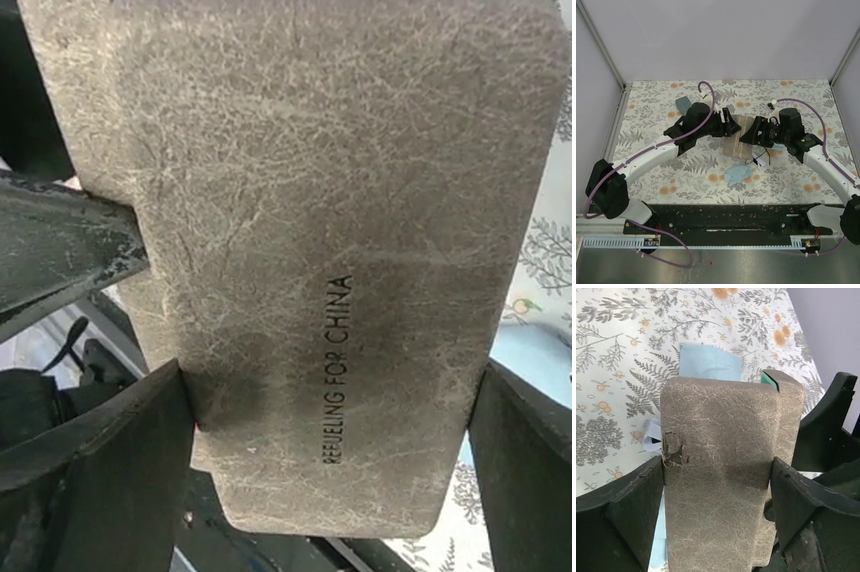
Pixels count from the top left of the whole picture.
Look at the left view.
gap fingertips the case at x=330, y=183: 6.7 centimetres
